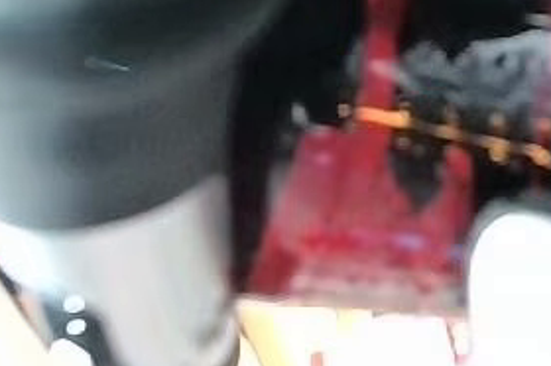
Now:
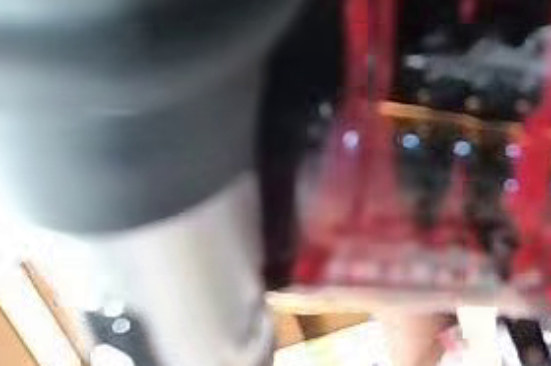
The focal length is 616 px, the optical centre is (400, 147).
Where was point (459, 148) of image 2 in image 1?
moved
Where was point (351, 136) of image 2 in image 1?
moved
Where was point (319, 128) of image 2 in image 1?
moved
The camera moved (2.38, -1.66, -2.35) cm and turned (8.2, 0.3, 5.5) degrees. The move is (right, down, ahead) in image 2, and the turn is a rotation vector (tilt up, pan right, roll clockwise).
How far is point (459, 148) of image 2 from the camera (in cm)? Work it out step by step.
Match in image 1: it moved, so can't triangulate
Estimated depth ≈ 8.4 cm
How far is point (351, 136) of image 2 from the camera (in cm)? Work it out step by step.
Match in image 1: it moved, so can't triangulate
Estimated depth ≈ 8.3 cm
